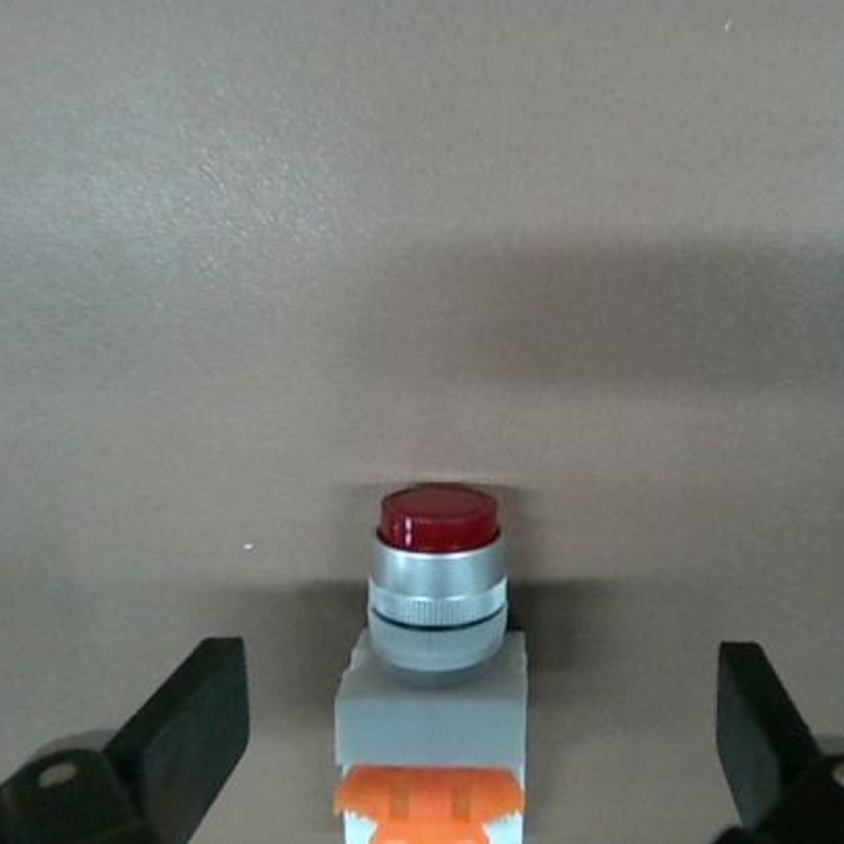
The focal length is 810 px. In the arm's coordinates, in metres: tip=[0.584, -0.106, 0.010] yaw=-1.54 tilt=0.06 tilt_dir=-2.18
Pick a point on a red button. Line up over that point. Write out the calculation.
Red button: at (437, 649)
Spot straight below the gripper: (481, 687)
Error right in the image ≈ -0.008 m
Error up in the image ≈ 0.012 m
Image right, in the arm's axes = (cos(yaw), sin(yaw)) = (cos(-1.54), sin(-1.54)) = (0.031, -1.000)
Image up, in the arm's axes = (-sin(yaw), cos(yaw)) = (1.000, 0.031)
Move = error right × image right + error up × image up = -0.008 × (0.031, -1.000) + 0.012 × (1.000, 0.031) = (0.012, 0.008) m
New position = tip + move = (0.584, -0.106) + (0.012, 0.008) = (0.596, -0.098) m
Distance to move = √(0.012² + 0.008²) = 0.014 m
Lined up to begin with (within 0.02 m)? 0.014 < 0.02, so yes
